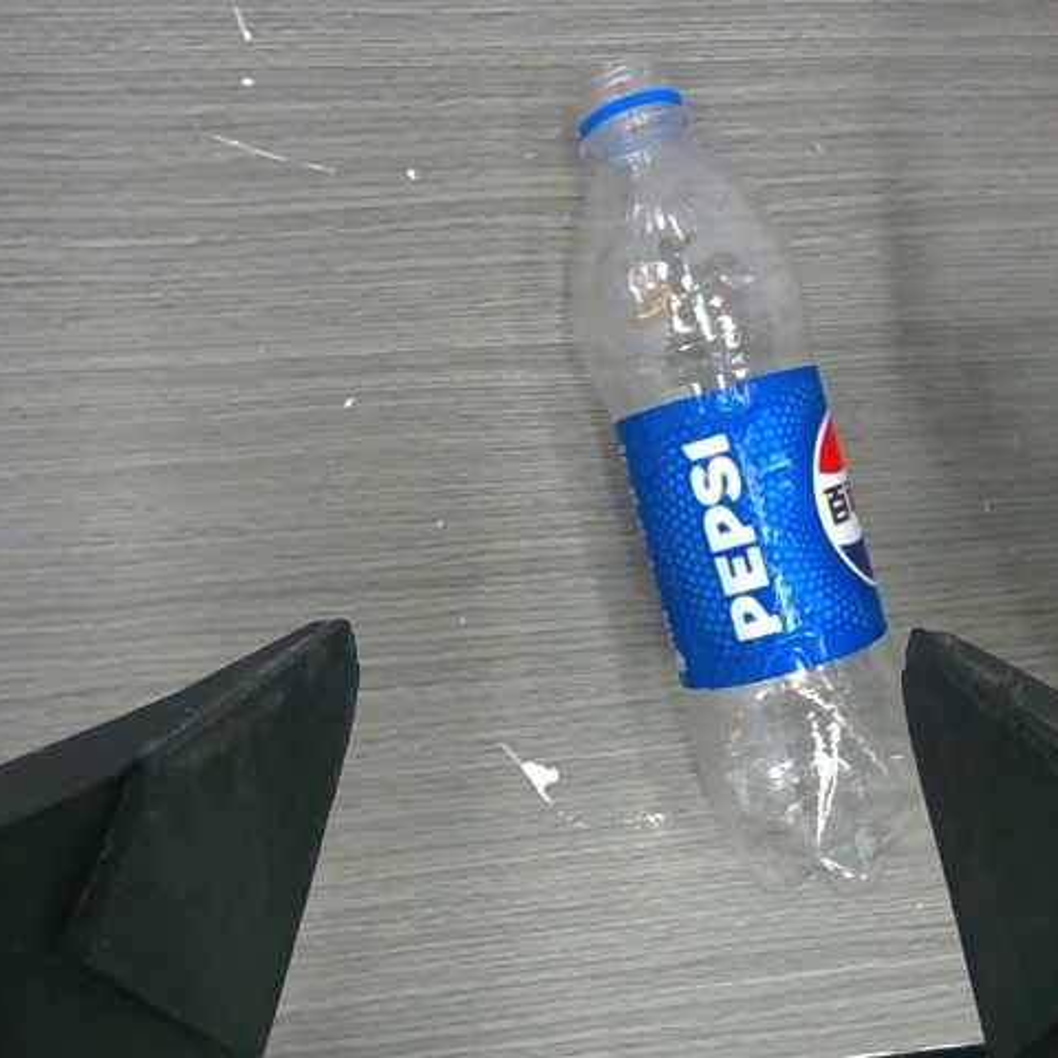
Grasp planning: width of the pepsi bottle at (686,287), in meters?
0.056 m

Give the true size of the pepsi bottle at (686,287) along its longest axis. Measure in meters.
0.246 m

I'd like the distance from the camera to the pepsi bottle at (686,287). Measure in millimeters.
252 mm

